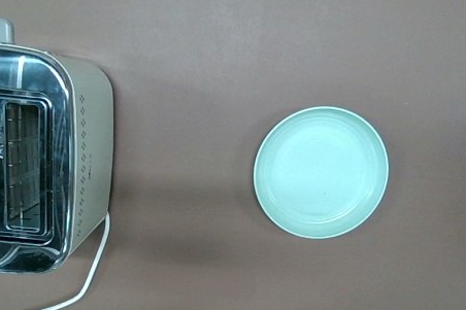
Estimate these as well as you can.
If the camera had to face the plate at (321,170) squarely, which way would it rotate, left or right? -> right
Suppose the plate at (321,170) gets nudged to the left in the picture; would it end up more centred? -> yes
